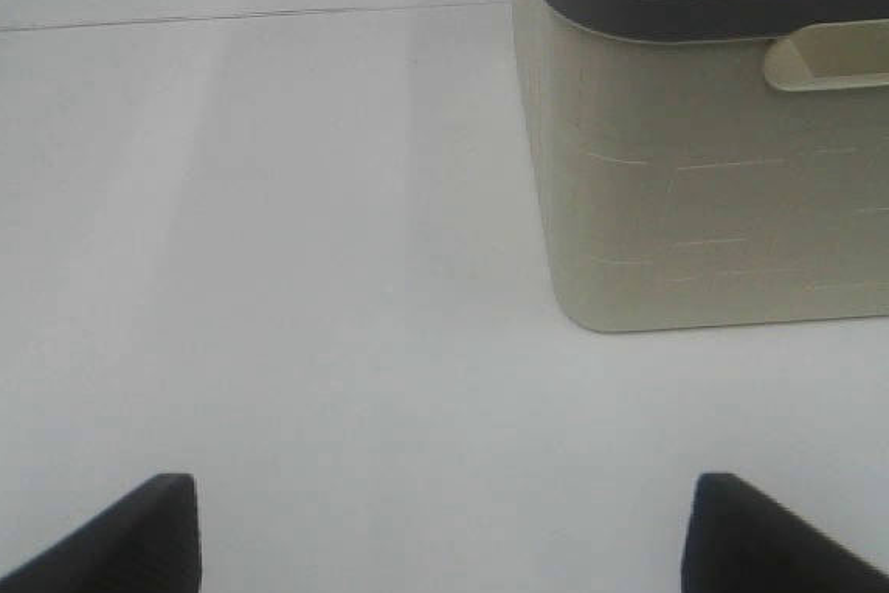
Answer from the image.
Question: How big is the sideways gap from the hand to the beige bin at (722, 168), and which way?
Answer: 122 mm to the right

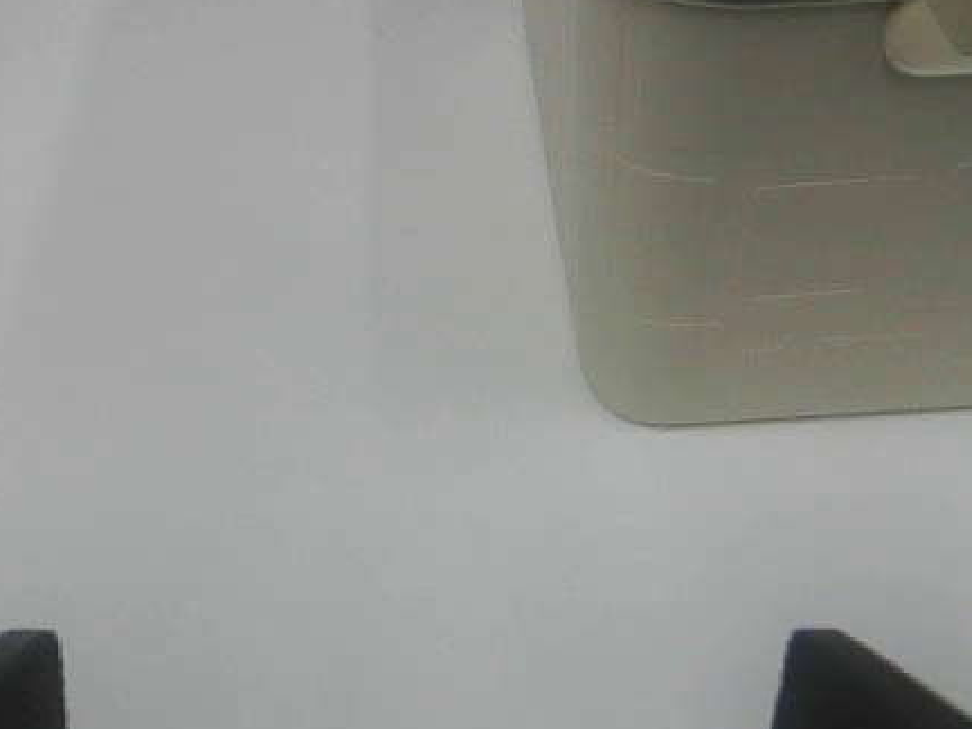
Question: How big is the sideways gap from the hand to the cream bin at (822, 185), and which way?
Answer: 122 mm to the right

